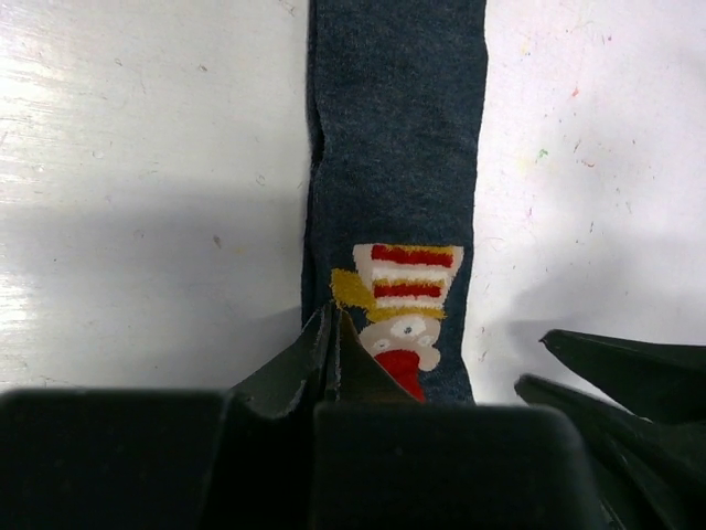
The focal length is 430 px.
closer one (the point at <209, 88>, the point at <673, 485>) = the point at <209, 88>
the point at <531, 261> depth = 9.0in
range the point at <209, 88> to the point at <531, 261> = 7.0in
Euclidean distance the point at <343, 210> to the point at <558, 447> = 4.9in
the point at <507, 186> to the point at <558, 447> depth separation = 7.0in
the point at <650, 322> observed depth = 12.9in
